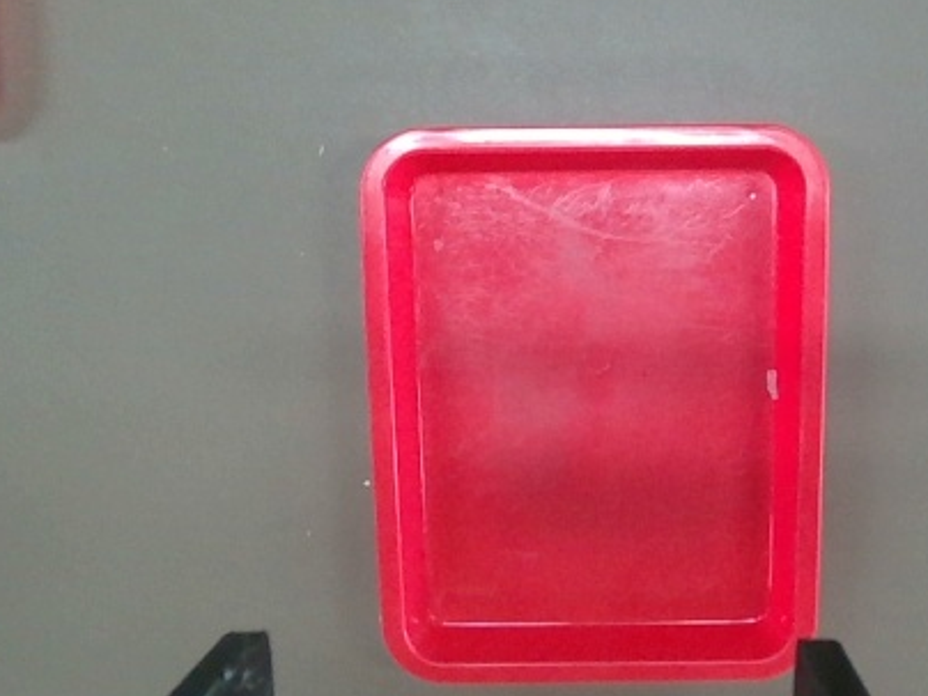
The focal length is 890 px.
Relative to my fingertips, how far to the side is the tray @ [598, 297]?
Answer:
13 mm right
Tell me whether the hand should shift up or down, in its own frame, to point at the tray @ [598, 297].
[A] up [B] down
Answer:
[A] up
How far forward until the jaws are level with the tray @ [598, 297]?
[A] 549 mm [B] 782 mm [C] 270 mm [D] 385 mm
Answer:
[D] 385 mm
